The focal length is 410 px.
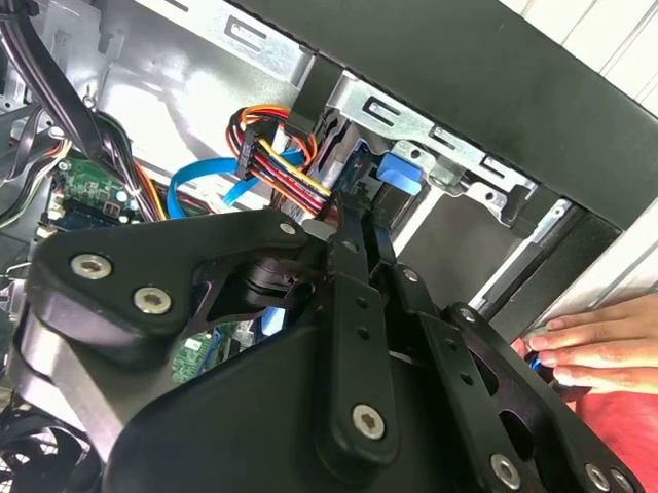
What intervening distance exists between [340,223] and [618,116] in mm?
96

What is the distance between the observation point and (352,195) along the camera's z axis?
0.16 metres

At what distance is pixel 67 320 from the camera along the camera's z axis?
0.217 ft

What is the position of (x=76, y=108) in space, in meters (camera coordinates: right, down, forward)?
(-0.106, -0.058, 0.171)

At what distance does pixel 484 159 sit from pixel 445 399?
9.3 cm

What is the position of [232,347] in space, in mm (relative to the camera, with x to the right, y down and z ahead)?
(-79, 87, 342)

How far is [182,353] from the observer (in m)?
0.39

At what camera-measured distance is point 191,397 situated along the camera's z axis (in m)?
0.06

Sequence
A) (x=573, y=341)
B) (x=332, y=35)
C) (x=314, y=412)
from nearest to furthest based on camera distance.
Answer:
(x=314, y=412)
(x=332, y=35)
(x=573, y=341)

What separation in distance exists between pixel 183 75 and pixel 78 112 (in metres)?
0.12

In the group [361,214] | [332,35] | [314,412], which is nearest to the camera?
[314,412]

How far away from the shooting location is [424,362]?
0.09 m

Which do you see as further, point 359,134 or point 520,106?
point 359,134

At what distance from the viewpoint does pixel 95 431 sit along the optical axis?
65 mm

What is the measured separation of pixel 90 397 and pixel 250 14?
0.342 ft

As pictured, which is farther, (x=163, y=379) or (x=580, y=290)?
(x=580, y=290)

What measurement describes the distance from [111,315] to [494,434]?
6.7cm

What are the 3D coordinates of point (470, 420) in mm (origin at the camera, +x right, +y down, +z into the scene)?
(25, 31, 71)

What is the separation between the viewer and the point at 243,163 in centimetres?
15.8

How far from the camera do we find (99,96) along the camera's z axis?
0.741ft

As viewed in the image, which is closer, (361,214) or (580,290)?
(361,214)

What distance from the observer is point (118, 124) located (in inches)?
9.17

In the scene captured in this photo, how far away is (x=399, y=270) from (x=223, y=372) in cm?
7.3
